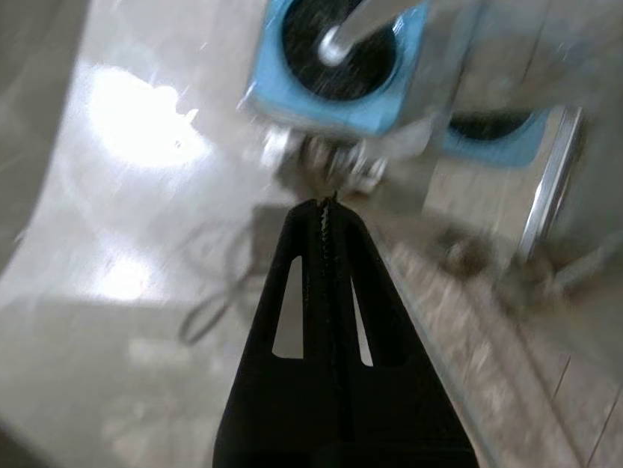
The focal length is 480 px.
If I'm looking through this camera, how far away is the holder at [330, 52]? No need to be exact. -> 322 mm
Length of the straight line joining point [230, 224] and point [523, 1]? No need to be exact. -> 364 mm
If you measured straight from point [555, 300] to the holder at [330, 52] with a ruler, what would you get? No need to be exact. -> 210 mm
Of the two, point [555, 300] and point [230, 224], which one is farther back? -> point [230, 224]
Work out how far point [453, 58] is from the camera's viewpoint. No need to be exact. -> 489 mm
